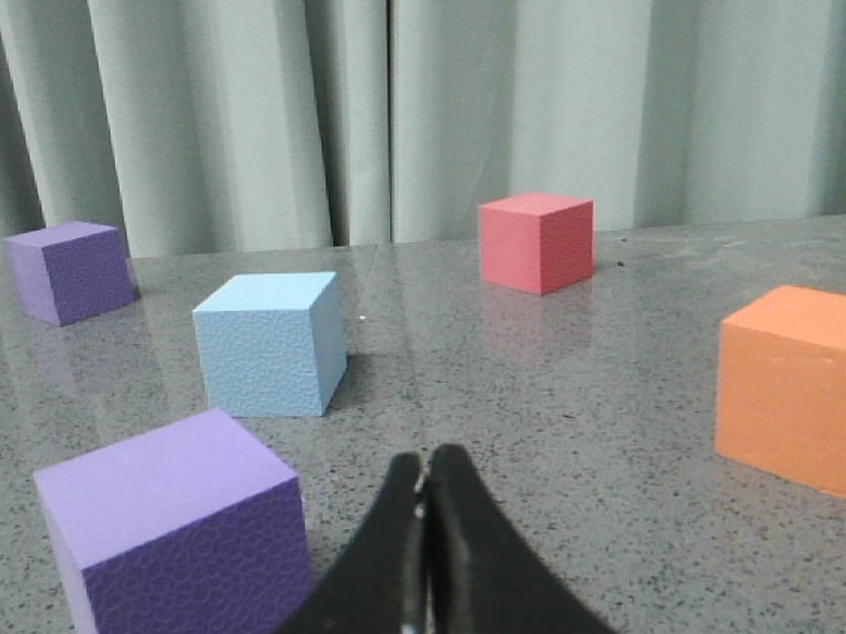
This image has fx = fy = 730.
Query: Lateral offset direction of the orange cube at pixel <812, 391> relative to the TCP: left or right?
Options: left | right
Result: right
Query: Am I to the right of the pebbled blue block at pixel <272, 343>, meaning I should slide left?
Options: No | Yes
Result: Yes
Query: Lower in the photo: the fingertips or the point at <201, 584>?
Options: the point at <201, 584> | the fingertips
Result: the point at <201, 584>
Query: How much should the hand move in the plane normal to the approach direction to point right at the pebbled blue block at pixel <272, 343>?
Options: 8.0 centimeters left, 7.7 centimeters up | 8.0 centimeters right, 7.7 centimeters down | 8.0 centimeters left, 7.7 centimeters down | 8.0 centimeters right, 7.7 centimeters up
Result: 8.0 centimeters left, 7.7 centimeters down
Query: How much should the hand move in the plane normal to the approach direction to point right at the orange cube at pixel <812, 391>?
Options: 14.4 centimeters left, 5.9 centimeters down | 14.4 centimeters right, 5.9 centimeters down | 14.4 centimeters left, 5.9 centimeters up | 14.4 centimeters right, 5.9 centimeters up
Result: 14.4 centimeters right, 5.9 centimeters down
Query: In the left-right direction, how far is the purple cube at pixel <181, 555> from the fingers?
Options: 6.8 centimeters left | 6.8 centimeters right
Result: 6.8 centimeters left
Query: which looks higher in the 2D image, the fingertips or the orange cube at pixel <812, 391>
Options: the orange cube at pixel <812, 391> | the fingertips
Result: the orange cube at pixel <812, 391>
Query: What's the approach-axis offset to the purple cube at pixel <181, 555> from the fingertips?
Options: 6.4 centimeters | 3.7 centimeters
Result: 6.4 centimeters
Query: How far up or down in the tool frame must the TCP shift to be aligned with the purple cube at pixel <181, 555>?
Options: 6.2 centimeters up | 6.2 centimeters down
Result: 6.2 centimeters down
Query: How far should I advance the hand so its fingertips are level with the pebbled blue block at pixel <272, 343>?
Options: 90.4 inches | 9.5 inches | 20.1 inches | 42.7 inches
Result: 9.5 inches
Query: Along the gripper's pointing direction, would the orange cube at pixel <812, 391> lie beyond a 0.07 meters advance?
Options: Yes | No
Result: Yes
